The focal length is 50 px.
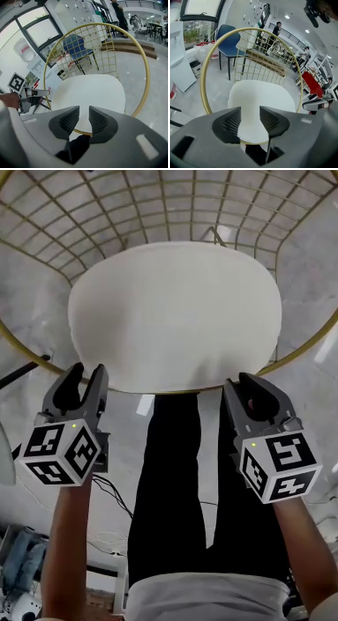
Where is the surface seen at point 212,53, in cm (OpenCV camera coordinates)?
(-10.4, -7.8, 8.9)

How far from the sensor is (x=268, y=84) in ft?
1.034

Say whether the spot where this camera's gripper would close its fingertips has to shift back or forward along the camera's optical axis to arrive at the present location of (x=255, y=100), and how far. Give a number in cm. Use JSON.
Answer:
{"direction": "forward", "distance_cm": 11.9}

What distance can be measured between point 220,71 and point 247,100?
0.906 m

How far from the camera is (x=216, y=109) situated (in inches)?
17.20

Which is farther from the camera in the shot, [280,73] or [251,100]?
[280,73]

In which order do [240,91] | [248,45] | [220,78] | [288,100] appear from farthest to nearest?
[248,45], [220,78], [288,100], [240,91]

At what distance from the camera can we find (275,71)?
1.768m

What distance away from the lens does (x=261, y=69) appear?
149.3cm

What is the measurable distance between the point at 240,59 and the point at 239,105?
61.96 inches

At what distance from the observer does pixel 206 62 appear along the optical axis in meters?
0.079

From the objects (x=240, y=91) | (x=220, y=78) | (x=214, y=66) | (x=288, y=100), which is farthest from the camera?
(x=214, y=66)

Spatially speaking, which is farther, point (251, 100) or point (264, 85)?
point (264, 85)

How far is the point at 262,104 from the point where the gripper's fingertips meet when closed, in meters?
0.141

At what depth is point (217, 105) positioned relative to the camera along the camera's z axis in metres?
0.474

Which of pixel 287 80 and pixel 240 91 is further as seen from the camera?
pixel 287 80

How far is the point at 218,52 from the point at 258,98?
1.154 metres

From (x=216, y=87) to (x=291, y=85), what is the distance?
2287 mm

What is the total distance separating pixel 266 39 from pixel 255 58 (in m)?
2.067

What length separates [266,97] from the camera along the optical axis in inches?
10.65

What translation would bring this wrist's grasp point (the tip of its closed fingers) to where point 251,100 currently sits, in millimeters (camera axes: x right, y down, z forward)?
(-8, 25, 107)

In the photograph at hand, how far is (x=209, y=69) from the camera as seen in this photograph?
72.7 cm

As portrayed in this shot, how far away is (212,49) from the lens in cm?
8.4

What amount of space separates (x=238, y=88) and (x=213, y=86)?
643mm

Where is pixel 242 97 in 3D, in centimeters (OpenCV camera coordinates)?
(-4.7, 5.9, 20.1)

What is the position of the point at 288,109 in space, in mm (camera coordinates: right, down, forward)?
(216, 156, 264)

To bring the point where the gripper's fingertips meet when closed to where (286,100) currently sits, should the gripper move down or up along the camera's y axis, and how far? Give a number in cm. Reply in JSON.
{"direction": "down", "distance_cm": 5.8}
